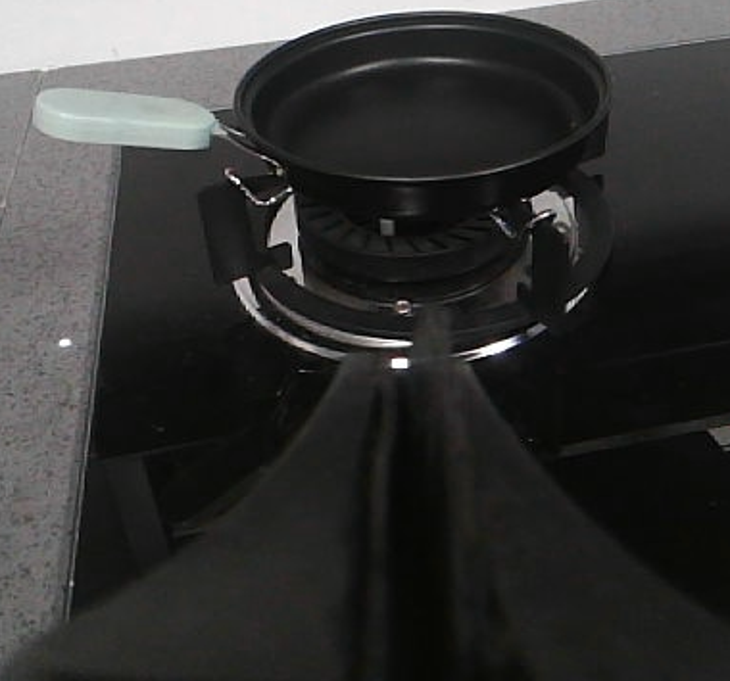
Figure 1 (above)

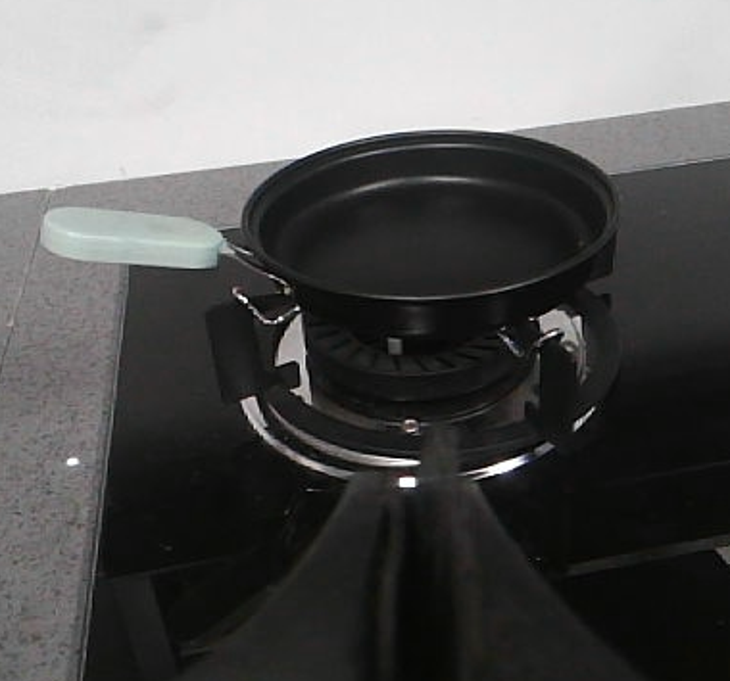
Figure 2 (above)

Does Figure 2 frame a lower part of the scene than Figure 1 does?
no

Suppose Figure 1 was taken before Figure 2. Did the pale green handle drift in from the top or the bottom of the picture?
the top

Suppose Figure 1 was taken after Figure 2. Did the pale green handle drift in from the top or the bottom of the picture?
the bottom

